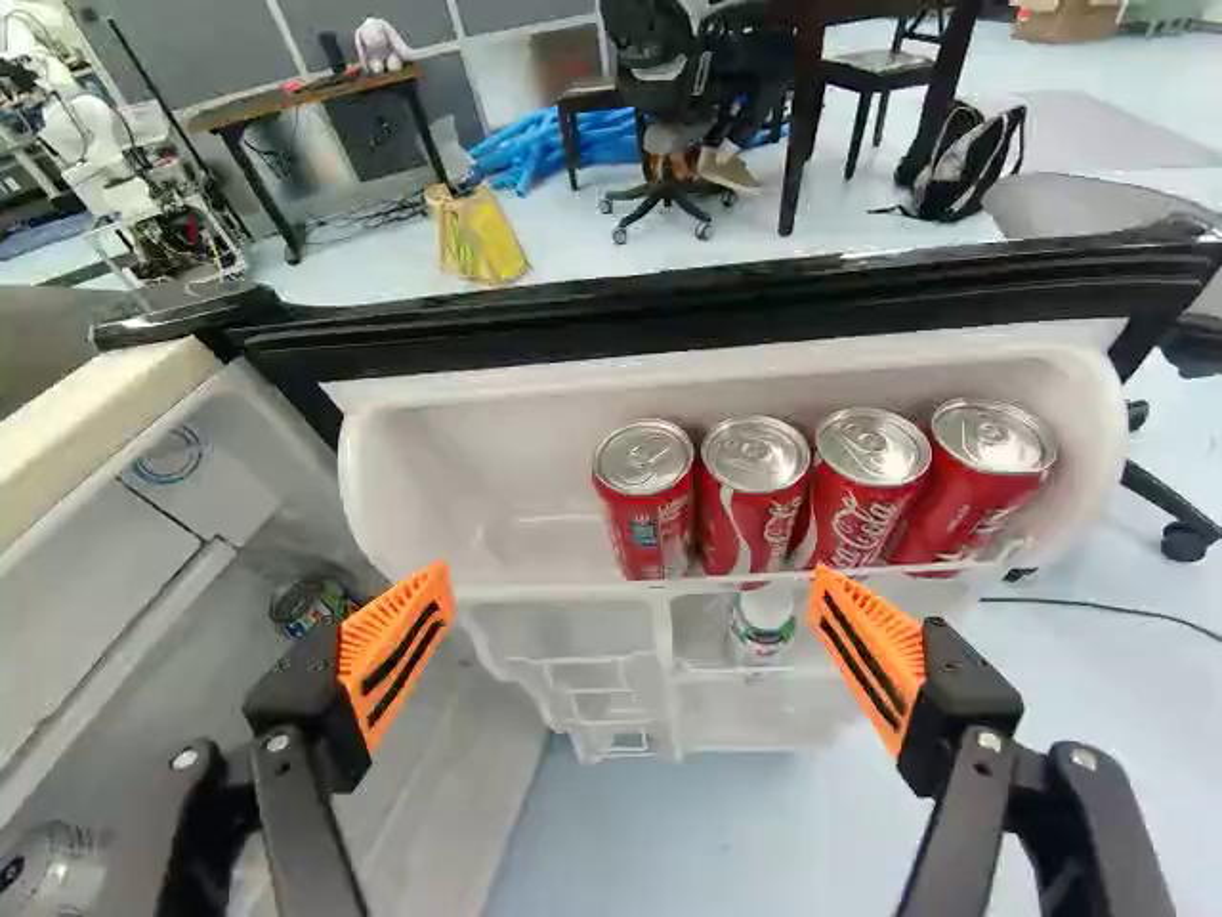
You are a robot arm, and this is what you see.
**For a 10 centimetres opening, is the end can narrow enough? Format: JSON**
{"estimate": true}

**please estimate depth for the door rack
Measure in cm. Format: JSON**
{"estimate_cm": 33.3}

**Between the door rack and the end can, what's the distance (cm)? Format: JSON**
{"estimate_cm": 14.8}

